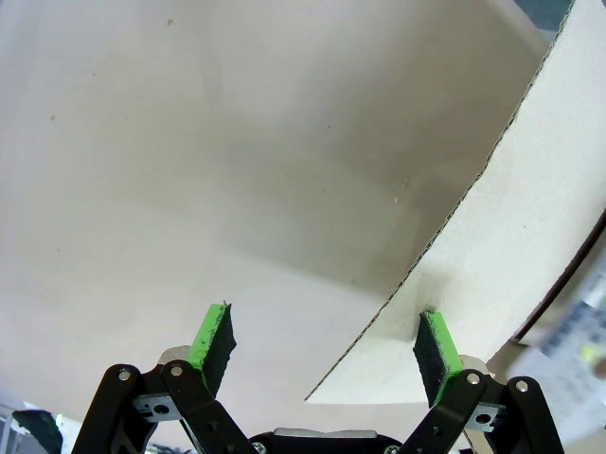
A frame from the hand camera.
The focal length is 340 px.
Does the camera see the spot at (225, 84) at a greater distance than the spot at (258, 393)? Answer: no
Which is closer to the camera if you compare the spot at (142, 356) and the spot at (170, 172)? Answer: the spot at (170, 172)
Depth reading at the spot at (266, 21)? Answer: ~6.7 in
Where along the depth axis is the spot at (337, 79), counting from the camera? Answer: ~7.7 in
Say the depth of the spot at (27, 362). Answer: ~10.2 in
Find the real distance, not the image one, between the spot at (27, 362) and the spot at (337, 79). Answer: ~15.5 in
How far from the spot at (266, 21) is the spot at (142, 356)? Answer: ~11.3 in
